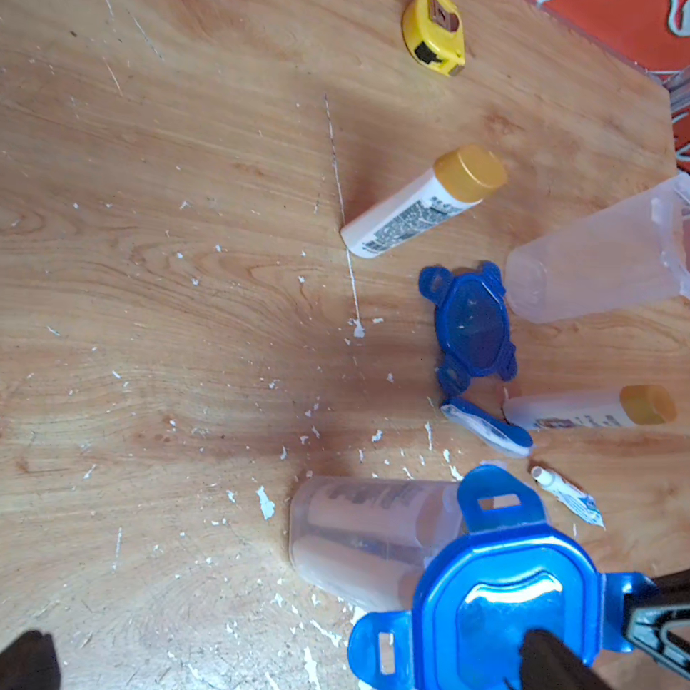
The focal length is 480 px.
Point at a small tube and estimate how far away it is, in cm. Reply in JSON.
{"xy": [467, 174], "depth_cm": 26.7}
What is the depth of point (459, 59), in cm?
42.1
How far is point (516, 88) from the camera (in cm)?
49.5
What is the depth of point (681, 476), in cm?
56.8
